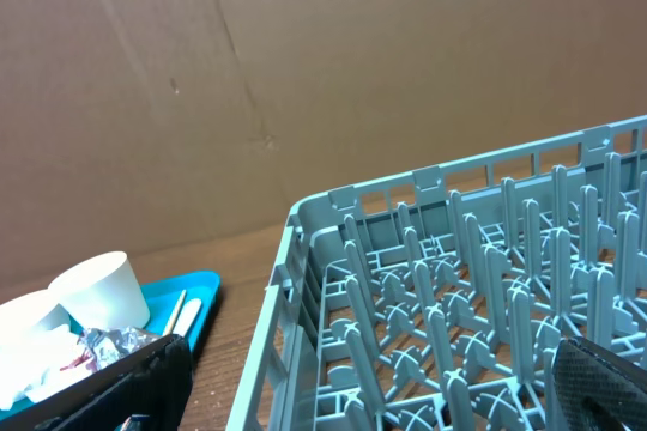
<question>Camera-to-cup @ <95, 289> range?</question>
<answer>38.7 cm</answer>
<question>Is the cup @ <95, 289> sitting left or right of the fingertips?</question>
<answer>Left</answer>
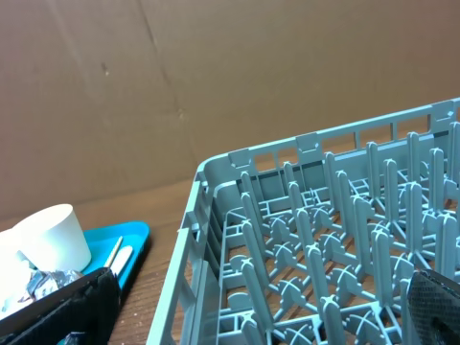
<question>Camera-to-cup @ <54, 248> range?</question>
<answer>40.3 cm</answer>
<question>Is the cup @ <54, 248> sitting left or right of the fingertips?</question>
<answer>Left</answer>
